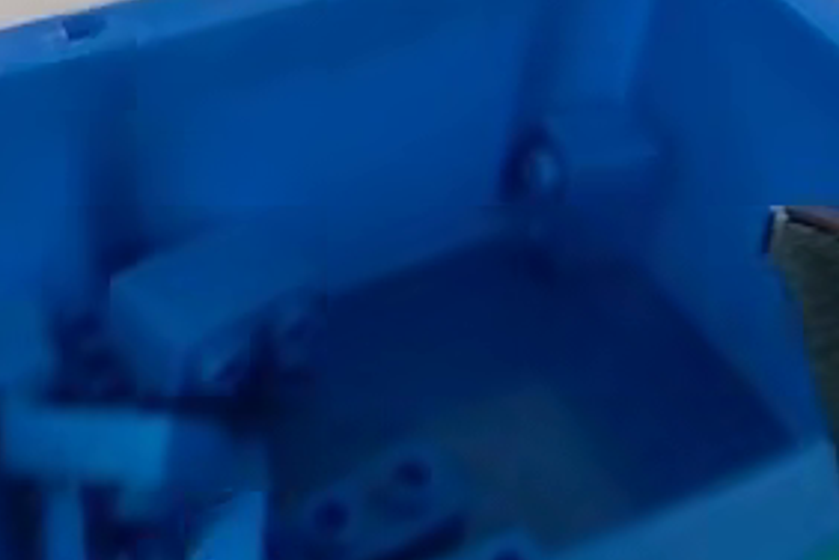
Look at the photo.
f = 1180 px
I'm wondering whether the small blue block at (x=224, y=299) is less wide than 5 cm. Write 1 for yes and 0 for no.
1
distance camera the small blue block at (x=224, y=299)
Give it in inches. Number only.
8.1
